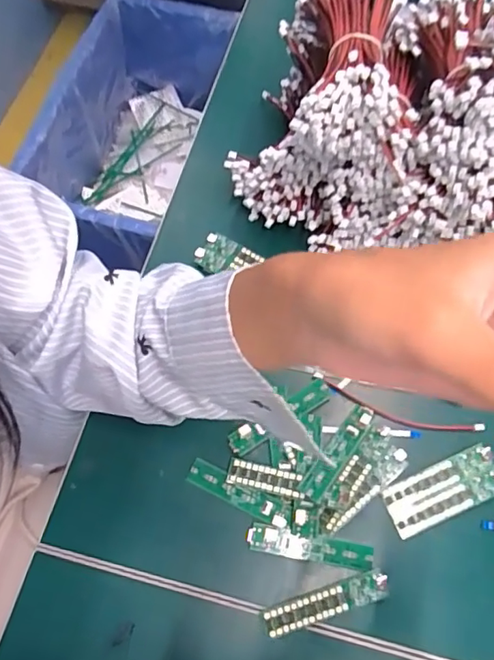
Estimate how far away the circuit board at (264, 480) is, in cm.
36.8
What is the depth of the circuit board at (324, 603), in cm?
34.1
